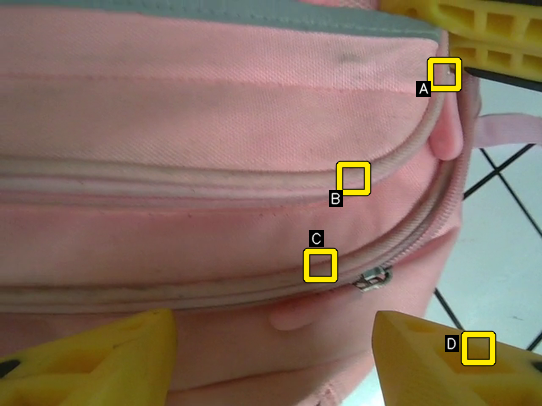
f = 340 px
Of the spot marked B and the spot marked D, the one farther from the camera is the spot marked B.
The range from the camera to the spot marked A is 113 millimetres.
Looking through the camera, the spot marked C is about 124 millimetres away.
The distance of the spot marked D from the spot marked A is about 87 millimetres.
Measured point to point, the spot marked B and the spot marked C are 35 millimetres apart.
